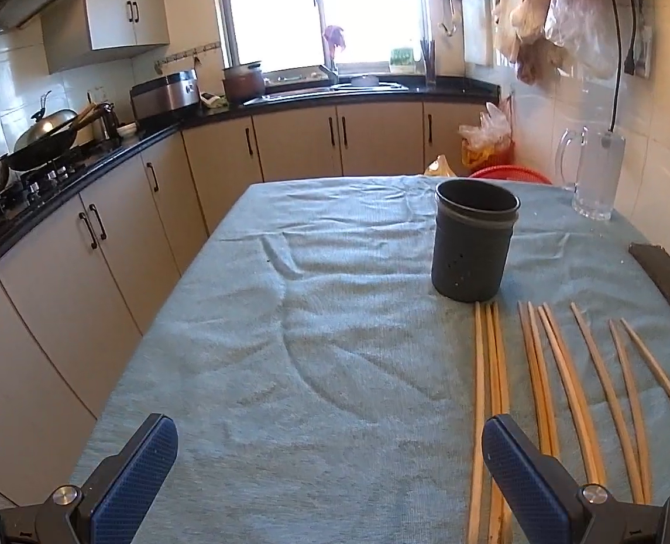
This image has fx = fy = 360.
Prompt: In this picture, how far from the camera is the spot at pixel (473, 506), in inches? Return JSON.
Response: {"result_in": 6.8}

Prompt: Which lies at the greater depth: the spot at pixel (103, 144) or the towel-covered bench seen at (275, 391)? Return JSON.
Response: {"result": "spot at pixel (103, 144)"}

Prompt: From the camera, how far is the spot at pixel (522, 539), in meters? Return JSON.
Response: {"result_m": 0.147}

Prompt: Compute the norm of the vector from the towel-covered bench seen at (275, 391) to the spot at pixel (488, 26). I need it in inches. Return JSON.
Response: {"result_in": 65.4}

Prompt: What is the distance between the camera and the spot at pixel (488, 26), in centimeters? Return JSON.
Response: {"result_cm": 119.2}

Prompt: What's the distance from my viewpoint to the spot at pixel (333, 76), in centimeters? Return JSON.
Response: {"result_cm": 168.1}

